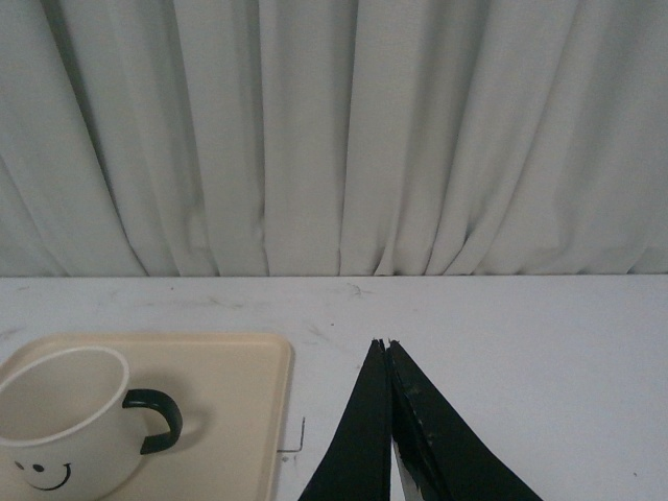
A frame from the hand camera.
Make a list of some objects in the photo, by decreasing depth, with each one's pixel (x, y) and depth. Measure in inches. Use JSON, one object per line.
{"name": "white curtain", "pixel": [138, 137], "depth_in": 18.4}
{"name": "beige tray", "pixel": [229, 389], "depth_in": 16.7}
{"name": "white smiley face mug", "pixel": [72, 428], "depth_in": 10.9}

